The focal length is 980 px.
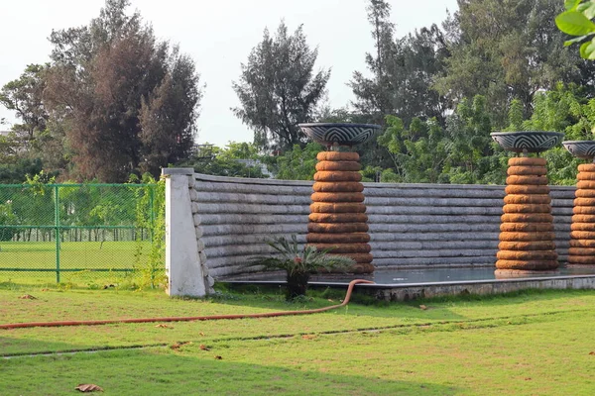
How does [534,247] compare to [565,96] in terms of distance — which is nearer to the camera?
[534,247]

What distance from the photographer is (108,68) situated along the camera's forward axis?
2272 inches

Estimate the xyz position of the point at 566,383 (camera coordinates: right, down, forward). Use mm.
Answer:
(2771, 1914, 10086)

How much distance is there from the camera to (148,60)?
193ft

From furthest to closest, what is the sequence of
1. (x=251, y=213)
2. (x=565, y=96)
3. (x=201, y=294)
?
(x=565, y=96) → (x=251, y=213) → (x=201, y=294)

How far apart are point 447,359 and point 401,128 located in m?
36.8

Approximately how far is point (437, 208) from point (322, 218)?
5295 mm

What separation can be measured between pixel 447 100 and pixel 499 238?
36.7 meters

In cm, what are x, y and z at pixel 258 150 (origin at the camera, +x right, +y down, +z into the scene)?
(-245, -295, 6138)

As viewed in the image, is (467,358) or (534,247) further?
(534,247)

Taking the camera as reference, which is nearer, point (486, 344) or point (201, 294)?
point (486, 344)

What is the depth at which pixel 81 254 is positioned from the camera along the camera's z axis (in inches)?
1097

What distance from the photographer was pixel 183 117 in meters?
57.4

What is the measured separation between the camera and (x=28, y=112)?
239 ft

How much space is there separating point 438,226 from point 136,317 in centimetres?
1238

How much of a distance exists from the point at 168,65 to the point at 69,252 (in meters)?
32.8

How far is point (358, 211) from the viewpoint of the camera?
68.1ft

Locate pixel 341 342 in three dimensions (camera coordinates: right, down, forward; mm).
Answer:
(571, 1866, 12672)

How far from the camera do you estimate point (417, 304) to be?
17.3m

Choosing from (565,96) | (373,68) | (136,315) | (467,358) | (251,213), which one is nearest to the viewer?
(467,358)

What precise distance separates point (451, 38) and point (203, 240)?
4699cm

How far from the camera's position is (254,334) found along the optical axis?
12.9 meters

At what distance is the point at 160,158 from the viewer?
183 ft
